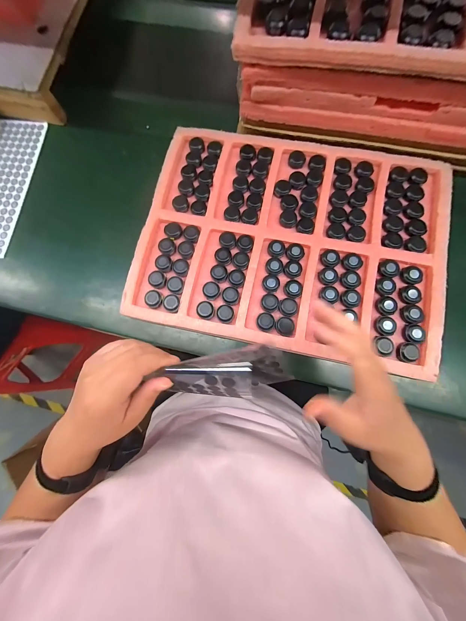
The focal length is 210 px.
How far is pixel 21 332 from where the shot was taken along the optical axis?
2.300 ft

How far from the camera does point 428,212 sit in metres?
0.366

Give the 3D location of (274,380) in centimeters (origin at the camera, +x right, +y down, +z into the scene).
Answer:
(6.9, 11.8, 35.6)

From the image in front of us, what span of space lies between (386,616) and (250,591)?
3.71 inches

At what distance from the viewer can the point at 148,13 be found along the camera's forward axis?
0.542 meters

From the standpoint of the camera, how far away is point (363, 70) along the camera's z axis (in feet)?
0.909

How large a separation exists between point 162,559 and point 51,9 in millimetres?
844

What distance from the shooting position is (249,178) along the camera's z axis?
0.385 metres

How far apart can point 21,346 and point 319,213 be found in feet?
3.226

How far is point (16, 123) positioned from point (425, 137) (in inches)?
30.35

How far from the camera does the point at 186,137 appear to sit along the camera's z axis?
0.399 meters

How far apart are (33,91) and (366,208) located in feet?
2.059

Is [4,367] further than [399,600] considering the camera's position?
Yes

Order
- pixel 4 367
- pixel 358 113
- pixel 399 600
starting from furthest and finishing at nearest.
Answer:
1. pixel 4 367
2. pixel 358 113
3. pixel 399 600

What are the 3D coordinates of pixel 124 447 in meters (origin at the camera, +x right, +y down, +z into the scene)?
(-0.136, 0.171, 0.264)

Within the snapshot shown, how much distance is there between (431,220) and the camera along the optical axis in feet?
1.176

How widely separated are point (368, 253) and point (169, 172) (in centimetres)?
37.9

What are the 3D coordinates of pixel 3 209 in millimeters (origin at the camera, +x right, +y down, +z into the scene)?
(-451, -197, 414)

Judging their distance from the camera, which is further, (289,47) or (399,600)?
(289,47)

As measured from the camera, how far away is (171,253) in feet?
1.219

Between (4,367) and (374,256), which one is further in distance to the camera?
(4,367)

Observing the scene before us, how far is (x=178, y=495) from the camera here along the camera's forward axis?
0.203 metres

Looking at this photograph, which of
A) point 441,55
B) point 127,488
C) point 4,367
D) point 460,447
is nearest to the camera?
point 127,488
